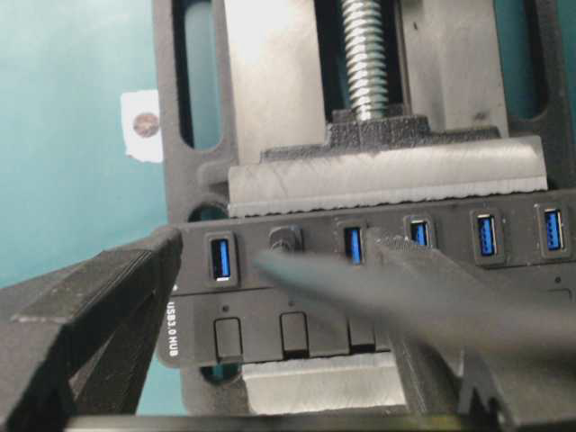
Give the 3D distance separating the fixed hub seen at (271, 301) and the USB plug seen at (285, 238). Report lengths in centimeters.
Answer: 2.0 centimeters
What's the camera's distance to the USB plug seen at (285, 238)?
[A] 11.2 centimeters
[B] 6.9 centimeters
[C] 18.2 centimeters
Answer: [C] 18.2 centimeters
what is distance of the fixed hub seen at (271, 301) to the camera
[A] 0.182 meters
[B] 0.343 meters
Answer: [A] 0.182 meters
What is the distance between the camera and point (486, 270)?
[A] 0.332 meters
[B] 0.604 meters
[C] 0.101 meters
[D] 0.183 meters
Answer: [D] 0.183 meters
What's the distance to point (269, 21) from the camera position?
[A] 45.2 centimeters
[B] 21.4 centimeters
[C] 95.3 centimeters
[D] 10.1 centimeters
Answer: [B] 21.4 centimeters
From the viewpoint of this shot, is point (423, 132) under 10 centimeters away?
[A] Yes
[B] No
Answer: [B] No
